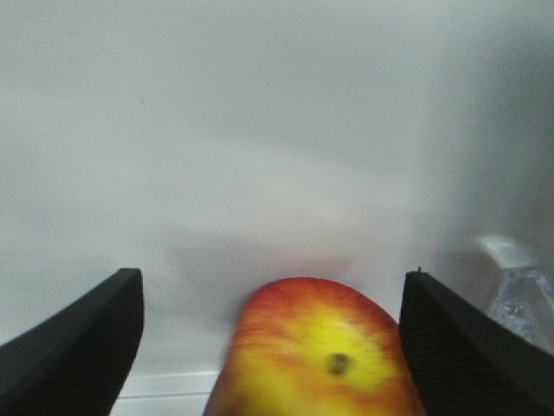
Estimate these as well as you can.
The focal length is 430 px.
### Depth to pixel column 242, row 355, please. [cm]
approximately 13.5 cm

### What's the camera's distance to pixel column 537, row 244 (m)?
approximately 0.178 m

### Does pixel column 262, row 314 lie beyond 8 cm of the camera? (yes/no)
yes

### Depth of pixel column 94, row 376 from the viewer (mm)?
approximately 90 mm

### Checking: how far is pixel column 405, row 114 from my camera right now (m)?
approximately 0.155 m

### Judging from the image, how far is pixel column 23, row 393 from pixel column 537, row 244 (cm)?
approximately 18.5 cm

